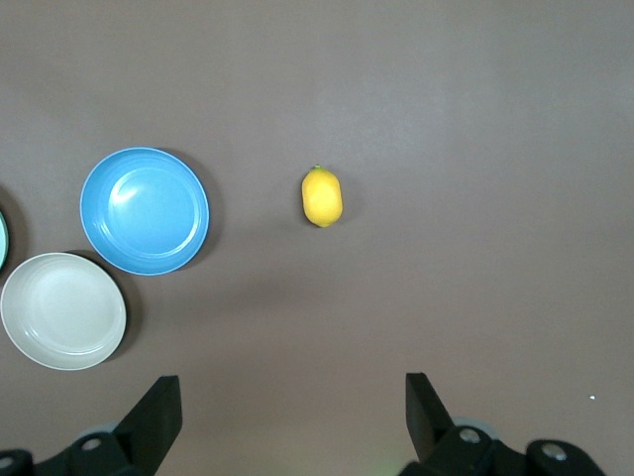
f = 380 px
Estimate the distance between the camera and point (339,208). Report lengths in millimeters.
567mm.
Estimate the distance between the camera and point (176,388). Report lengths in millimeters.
147mm.
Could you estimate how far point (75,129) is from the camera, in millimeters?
592mm.
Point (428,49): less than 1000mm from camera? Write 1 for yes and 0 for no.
1
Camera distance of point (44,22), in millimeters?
566mm.
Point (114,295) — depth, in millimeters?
619mm.
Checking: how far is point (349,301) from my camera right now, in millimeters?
642mm.
